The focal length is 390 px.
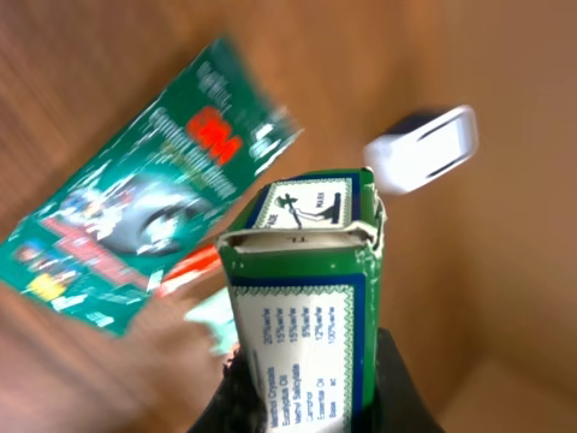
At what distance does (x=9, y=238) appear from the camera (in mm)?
336

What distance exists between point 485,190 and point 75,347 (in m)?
0.674

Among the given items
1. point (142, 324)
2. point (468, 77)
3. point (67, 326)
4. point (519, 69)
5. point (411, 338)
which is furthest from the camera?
point (411, 338)

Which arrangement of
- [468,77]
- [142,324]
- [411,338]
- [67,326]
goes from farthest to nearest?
1. [411,338]
2. [468,77]
3. [142,324]
4. [67,326]

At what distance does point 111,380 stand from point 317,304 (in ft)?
1.418

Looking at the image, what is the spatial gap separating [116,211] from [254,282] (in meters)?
0.340

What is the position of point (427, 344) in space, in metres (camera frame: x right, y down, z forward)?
(0.288, 0.266, 0.785)

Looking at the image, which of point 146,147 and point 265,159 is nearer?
point 146,147

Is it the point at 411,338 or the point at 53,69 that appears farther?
the point at 411,338

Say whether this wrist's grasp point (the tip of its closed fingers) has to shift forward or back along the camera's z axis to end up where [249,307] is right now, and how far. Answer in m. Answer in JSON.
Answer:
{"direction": "back", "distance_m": 0.031}

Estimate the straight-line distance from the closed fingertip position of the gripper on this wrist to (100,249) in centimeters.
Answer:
32.0

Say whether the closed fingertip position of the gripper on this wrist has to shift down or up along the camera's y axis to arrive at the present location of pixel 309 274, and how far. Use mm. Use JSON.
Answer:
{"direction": "up", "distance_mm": 25}

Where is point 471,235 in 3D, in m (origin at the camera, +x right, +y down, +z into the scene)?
(0.383, 0.039, 0.784)

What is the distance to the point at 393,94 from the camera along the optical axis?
0.557 metres

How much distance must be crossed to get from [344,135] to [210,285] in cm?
25.9

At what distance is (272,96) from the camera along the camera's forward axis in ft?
1.466

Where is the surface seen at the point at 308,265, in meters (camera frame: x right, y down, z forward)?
(0.003, 0.007, 0.058)

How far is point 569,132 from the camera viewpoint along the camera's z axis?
0.518 metres

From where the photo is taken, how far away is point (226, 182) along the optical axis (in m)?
0.421

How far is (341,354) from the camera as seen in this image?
0.064 metres

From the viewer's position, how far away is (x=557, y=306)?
0.733m

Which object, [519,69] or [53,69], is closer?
[53,69]

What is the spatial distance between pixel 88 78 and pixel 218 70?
113 millimetres

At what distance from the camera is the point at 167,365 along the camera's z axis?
45.0 centimetres

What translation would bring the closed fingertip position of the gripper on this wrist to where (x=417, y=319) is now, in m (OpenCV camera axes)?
(0.245, 0.166, 0.646)

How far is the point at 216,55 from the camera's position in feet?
1.259

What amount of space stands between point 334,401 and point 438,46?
0.642 meters
